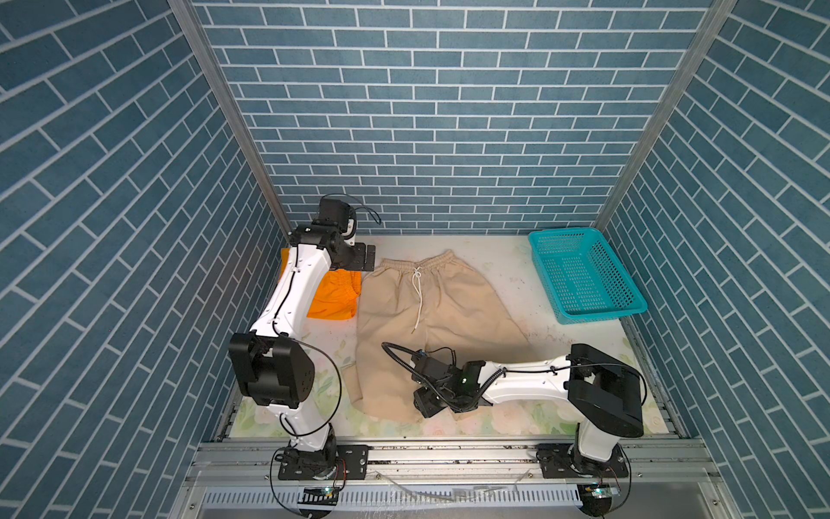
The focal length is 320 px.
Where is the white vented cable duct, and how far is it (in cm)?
(374, 498), 71.0 cm
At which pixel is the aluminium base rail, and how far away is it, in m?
(685, 461), 0.766 m
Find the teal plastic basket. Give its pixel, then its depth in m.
(583, 283), 1.107 m
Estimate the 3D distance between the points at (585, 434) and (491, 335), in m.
0.398
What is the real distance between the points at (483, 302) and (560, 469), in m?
0.485
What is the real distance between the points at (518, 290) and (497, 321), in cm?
15.6
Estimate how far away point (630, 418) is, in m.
0.450
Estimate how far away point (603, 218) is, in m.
1.196
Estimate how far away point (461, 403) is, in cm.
62.0
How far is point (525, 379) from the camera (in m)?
0.530
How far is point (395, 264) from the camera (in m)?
1.125
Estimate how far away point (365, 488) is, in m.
0.724
